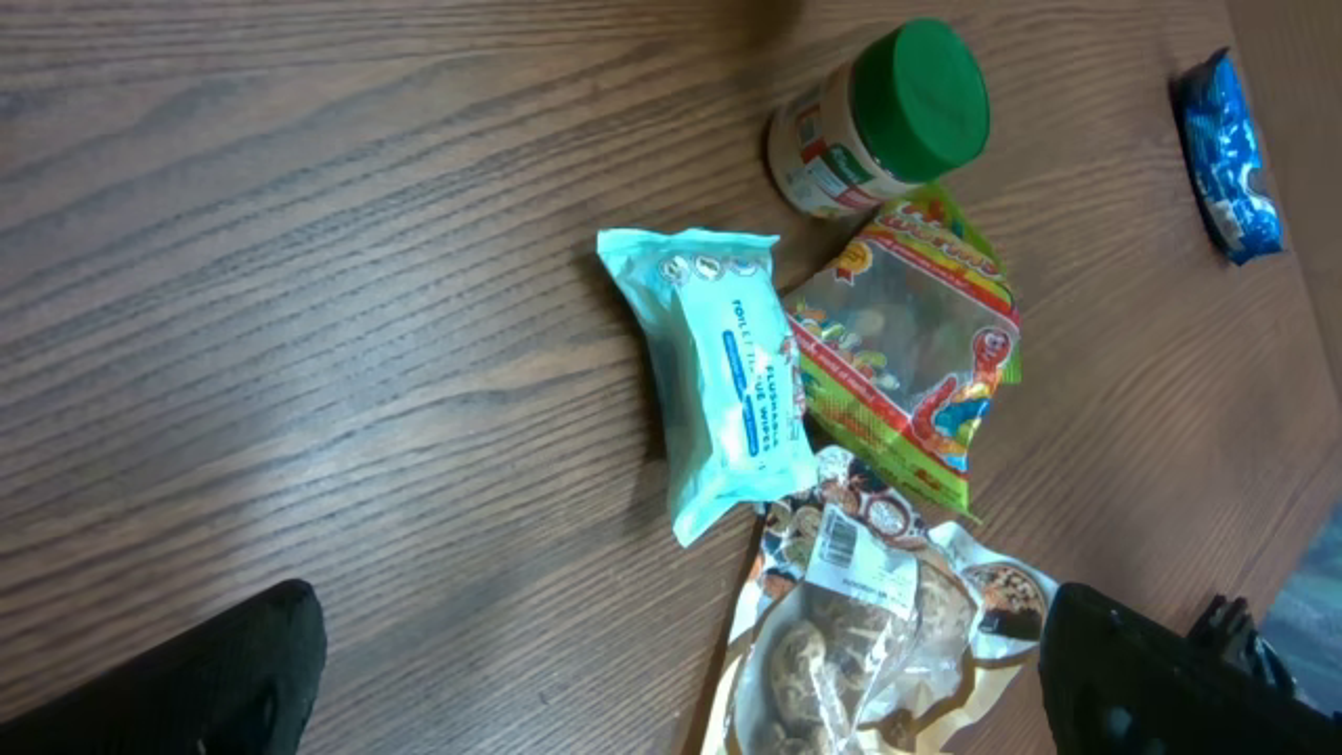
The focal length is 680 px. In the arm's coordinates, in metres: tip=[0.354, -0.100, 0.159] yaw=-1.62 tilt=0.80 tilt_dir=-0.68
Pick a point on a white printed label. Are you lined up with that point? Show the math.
White printed label: at (860, 567)
Going straight down, the gripper lands at: (419, 537)
Gap right in the image ≈ 0.182 m
Gap up in the image ≈ -0.016 m
Image right, in the arm's axes = (cos(yaw), sin(yaw)) = (cos(-1.62), sin(-1.62)) = (-0.049, -0.999)
Image up, in the arm's axes = (-sin(yaw), cos(yaw)) = (0.999, -0.049)
Move = gap right · image right + gap up · image up = 0.182 · (-0.049, -0.999) + (-0.016) · (0.999, -0.049) = (-0.025, -0.181) m
New position = tip + move = (0.354, -0.100) + (-0.025, -0.181) = (0.329, -0.281) m
Length of the move = √((-0.025)² + (-0.181)²) = 0.183 m
Lined up (within 0.02 m)? 0.183 ≥ 0.02, so no
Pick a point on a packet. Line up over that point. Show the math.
Packet: at (693, 275)
Going straight down, the gripper lands at: (419, 537)
Gap right in the image ≈ 0.087 m
Gap up in the image ≈ 0.099 m
Image right, in the arm's axes = (cos(yaw), sin(yaw)) = (cos(-1.62), sin(-1.62)) = (-0.049, -0.999)
Image up, in the arm's axes = (-sin(yaw), cos(yaw)) = (0.999, -0.049)
Move = gap right · image right + gap up · image up = 0.087 · (-0.049, -0.999) + 0.099 · (0.999, -0.049) = (0.095, -0.092) m
New position = tip + move = (0.354, -0.100) + (0.095, -0.092) = (0.449, -0.192) m
Length of the move = √(0.095² + (-0.092)²) = 0.132 m
Lined up before moving (within 0.02 m)? 0.132 ≥ 0.02, so no
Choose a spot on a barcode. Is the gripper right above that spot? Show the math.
Barcode: at (841, 531)
Going straight down, the gripper lands at: (419, 537)
Gap right in the image ≈ 0.180 m
Gap up in the image ≈ -0.001 m
Image right, in the arm's axes = (cos(yaw), sin(yaw)) = (cos(-1.62), sin(-1.62)) = (-0.049, -0.999)
Image up, in the arm's axes = (-sin(yaw), cos(yaw)) = (0.999, -0.049)
Move = gap right · image right + gap up · image up = 0.180 · (-0.049, -0.999) + (-0.001) · (0.999, -0.049) = (-0.010, -0.180) m
New position = tip + move = (0.354, -0.100) + (-0.010, -0.180) = (0.344, -0.280) m
Length of the move = √((-0.010)² + (-0.180)²) = 0.180 m
Lined up (within 0.02 m)? 0.180 ≥ 0.02, so no
